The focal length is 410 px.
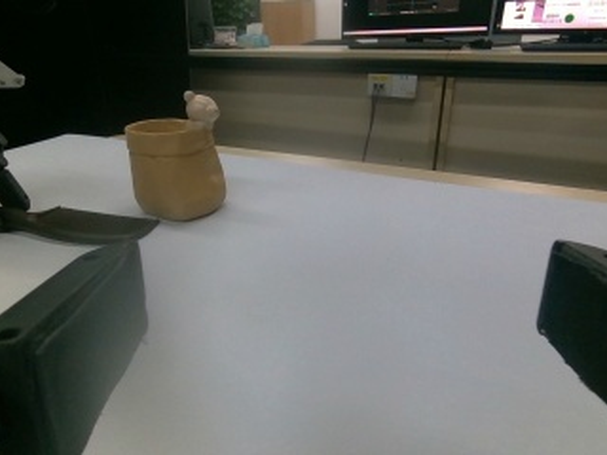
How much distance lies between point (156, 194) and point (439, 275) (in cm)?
23.9

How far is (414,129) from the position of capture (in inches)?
58.75

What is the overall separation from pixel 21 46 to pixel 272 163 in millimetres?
867

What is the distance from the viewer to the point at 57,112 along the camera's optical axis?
106.5cm

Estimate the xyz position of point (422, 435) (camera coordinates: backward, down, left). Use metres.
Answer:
(-0.171, 0.087, -0.049)

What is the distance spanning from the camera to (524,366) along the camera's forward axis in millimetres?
203

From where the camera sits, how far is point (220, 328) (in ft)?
0.772

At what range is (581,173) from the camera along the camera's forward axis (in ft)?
4.399

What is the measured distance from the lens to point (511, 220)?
1.151 feet

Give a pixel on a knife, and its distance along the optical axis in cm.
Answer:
(80,226), 34.7 cm

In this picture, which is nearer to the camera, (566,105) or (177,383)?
(177,383)

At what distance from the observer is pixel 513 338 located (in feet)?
0.728

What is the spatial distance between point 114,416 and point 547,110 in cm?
149.0

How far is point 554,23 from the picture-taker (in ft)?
4.705

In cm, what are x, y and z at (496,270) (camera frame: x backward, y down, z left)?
(-28.3, 2.9, -13.3)

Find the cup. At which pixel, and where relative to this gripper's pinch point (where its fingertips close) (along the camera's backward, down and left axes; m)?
[177, 171], offset (-0.233, -0.053, 0.114)

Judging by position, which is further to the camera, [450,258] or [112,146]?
[112,146]

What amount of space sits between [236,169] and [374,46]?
1285 mm

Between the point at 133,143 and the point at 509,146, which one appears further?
the point at 509,146
